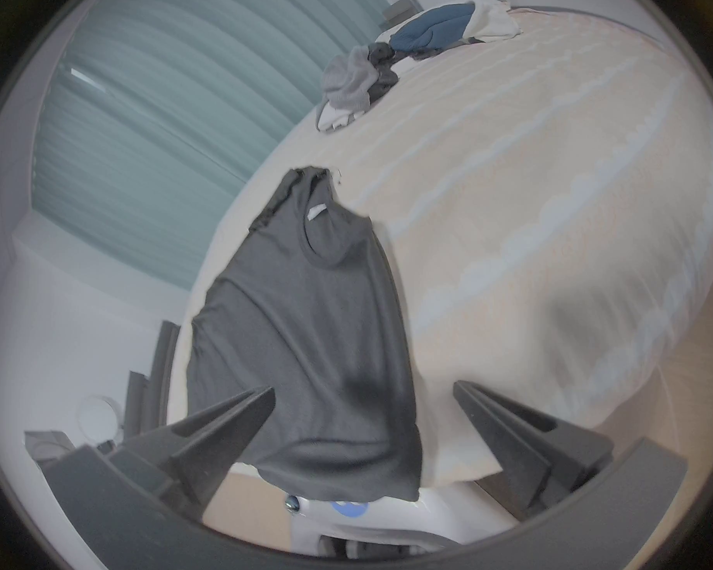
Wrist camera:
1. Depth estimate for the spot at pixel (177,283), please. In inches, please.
81.6 in.
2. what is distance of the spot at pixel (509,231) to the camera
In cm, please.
About 9.6 cm.
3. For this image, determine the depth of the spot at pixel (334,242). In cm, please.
Estimated at 19.4 cm.
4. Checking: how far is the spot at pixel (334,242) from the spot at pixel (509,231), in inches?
About 5.8 in.
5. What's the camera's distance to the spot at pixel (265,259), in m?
About 0.300 m.
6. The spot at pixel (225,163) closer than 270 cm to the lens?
yes
